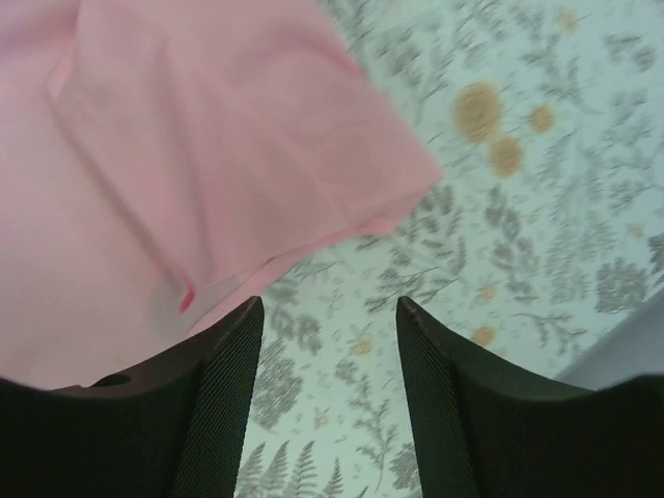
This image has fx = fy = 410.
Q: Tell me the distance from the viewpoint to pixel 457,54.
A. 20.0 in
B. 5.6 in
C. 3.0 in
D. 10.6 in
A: D.
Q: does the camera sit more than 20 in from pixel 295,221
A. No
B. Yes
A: A.
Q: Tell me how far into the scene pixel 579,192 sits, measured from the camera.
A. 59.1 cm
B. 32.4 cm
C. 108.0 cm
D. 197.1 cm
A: B.
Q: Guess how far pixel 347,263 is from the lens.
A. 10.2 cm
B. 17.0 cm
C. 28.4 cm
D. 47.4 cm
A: C.
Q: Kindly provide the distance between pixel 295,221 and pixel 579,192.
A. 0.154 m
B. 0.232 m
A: B.
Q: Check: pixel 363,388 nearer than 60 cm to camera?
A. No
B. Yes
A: B.
